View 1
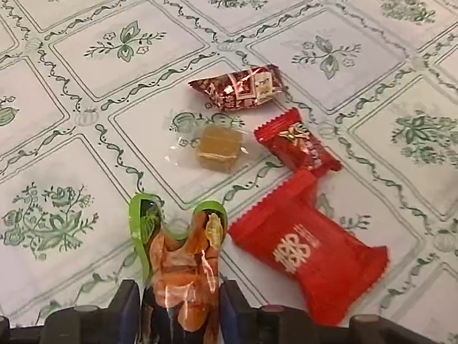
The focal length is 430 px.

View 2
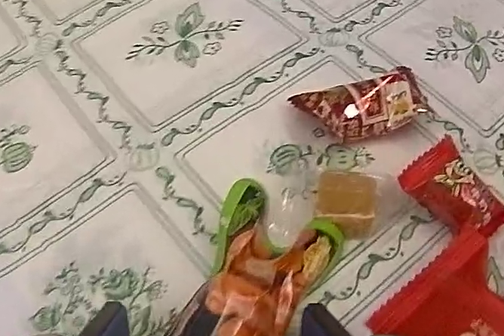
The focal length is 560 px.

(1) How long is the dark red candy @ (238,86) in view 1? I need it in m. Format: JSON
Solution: {"value_m": 0.041}
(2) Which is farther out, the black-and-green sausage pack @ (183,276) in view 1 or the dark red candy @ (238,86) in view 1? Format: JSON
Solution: {"value": "dark red candy"}
